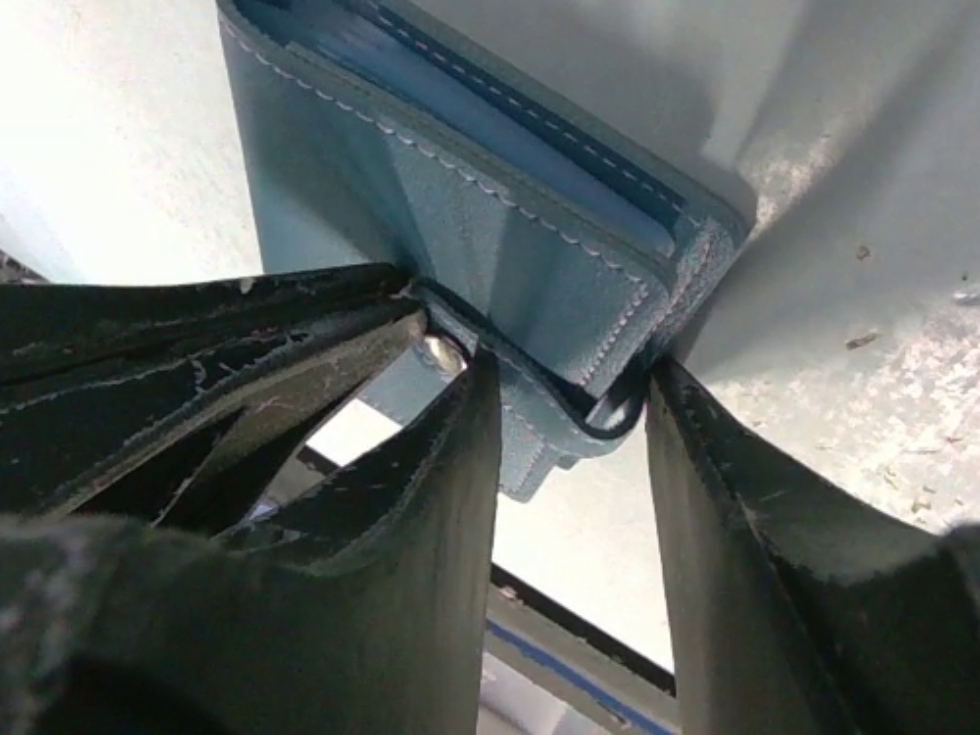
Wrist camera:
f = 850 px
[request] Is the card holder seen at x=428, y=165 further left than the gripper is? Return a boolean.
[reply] True
